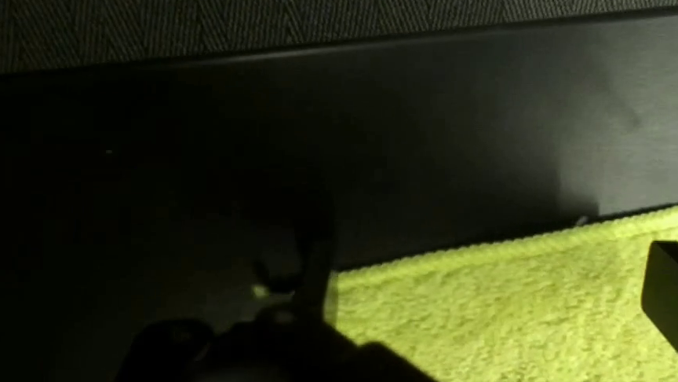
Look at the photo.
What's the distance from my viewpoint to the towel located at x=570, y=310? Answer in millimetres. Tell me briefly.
Somewhere near 172 mm.
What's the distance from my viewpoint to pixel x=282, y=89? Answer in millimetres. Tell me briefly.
Somewhere near 151 mm.
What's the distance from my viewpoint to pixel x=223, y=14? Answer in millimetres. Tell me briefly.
Somewhere near 780 mm.
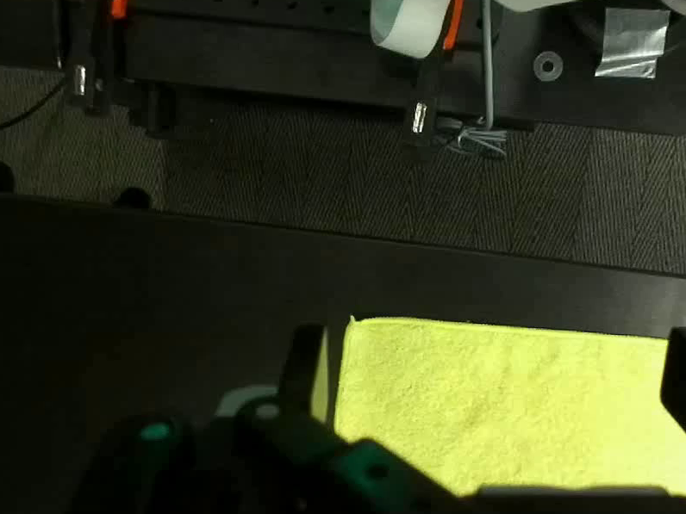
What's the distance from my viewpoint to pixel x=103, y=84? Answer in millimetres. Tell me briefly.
Somewhere near 463 mm.
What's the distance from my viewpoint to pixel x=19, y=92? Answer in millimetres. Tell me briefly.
Somewhere near 1339 mm.
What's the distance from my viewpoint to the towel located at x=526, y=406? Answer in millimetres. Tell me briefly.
Somewhere near 519 mm.
